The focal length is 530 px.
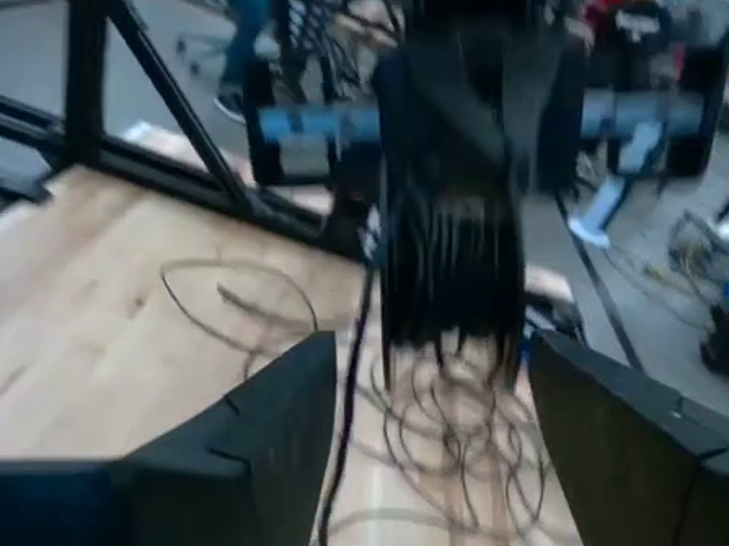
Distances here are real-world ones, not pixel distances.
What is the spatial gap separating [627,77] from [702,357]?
2805 millimetres

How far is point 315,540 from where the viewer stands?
16.01 inches

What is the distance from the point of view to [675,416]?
0.067 meters

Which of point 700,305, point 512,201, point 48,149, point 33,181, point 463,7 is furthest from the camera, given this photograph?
point 700,305

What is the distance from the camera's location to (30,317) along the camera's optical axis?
48.7cm

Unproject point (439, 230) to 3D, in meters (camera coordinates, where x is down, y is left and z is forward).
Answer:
(-0.012, -0.021, 0.144)

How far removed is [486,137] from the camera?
15.0cm

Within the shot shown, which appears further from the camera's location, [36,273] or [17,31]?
[17,31]

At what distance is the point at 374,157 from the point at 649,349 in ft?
8.502

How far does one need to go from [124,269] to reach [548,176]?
501 mm

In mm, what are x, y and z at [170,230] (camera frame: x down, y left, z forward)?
(-53, 239, 658)

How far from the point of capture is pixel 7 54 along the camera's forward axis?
2468 millimetres

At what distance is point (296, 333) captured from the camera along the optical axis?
586 millimetres

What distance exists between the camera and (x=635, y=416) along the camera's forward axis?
0.227 ft

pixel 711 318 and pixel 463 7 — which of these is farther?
pixel 711 318

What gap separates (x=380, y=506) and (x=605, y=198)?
323.6 centimetres

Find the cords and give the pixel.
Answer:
(452, 281)

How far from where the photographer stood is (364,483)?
0.463 m
